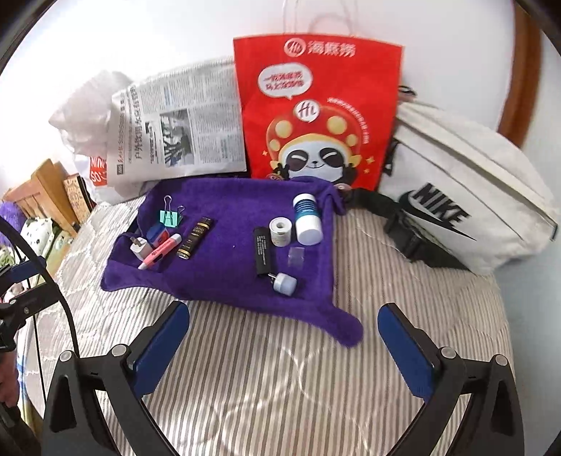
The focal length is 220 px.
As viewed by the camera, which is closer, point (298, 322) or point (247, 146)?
point (298, 322)

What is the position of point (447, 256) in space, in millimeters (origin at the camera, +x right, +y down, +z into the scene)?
(252, 40, 265)

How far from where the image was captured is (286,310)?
0.761 feet

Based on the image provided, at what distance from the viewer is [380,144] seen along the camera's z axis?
0.985ft

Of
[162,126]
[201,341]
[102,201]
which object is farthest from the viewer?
[102,201]

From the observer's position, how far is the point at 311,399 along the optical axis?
0.596ft

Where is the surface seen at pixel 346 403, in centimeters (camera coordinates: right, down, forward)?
(7.1, 18.5, 17.5)

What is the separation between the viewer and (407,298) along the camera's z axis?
25.1cm

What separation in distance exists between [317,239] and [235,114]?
230 mm

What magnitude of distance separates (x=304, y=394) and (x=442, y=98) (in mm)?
536

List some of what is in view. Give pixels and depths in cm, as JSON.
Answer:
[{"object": "striped bed", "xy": [279, 373], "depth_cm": 20.5}]

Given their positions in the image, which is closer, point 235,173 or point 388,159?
point 388,159

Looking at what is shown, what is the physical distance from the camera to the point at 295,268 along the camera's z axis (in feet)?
0.955

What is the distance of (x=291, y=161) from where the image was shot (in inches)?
13.75

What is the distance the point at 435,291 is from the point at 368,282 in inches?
4.21

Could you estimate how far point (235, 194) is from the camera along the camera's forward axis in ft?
1.263

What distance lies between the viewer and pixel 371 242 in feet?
1.051

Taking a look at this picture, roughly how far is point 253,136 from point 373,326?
323mm
